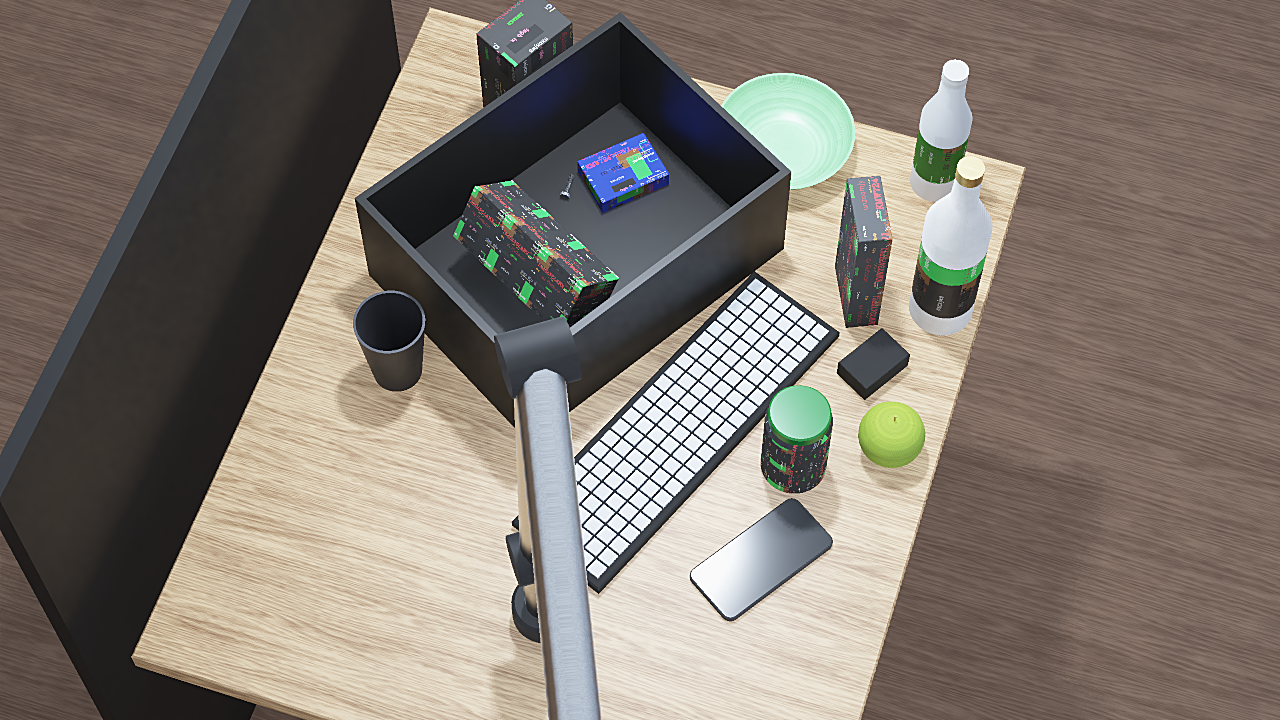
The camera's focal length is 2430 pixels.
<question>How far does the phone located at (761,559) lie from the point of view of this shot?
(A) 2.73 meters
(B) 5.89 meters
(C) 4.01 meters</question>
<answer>A</answer>
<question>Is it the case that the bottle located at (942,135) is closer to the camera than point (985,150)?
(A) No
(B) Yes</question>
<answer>B</answer>
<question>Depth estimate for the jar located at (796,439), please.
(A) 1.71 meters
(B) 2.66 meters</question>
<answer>B</answer>
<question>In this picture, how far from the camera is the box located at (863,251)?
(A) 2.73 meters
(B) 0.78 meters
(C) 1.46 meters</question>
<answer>A</answer>
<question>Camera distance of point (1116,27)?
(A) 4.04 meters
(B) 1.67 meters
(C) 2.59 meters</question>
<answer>A</answer>
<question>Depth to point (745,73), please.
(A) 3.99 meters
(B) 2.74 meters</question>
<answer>A</answer>
